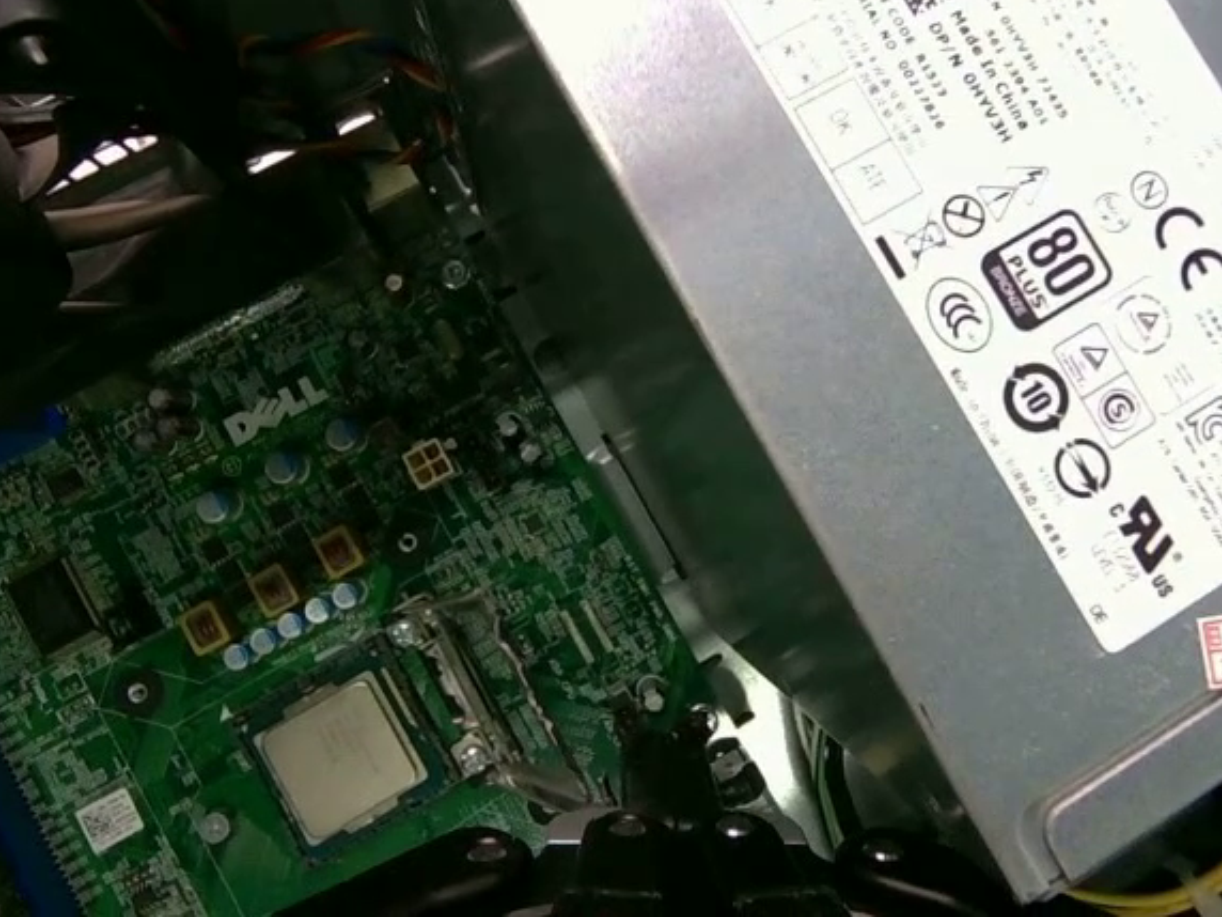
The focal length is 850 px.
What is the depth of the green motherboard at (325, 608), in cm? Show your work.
Real span ~ 15.9 cm
Edge pixels: (14, 770), (590, 471)
Span in pixels = sqrt((590 - 14)**2 + (770 - 471)**2) = 649 px
Depth = focal length * real span / span in pixels = 850 * 15.9 / 649 = 20.8 cm
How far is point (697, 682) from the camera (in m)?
0.218
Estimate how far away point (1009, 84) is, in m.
0.086
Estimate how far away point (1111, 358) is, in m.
0.084
